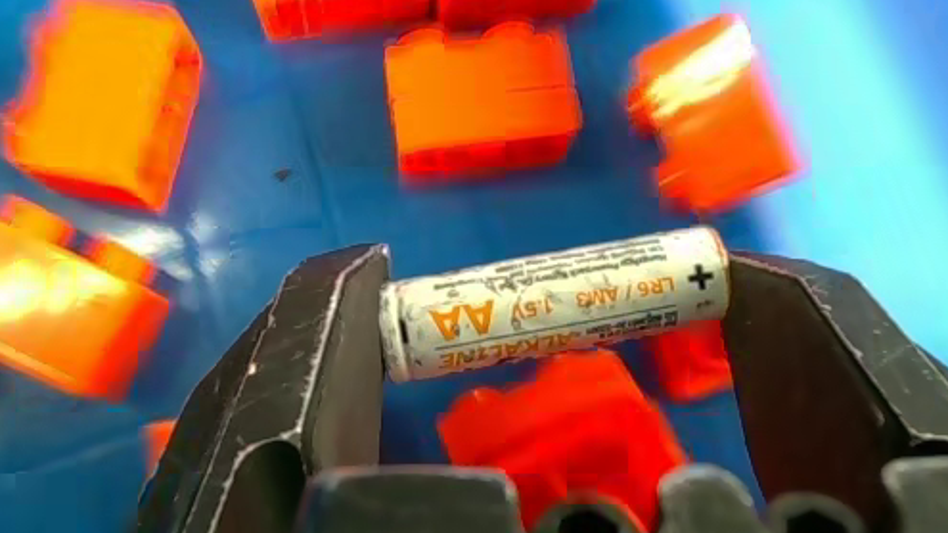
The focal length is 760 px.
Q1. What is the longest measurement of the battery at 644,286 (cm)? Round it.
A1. 5 cm

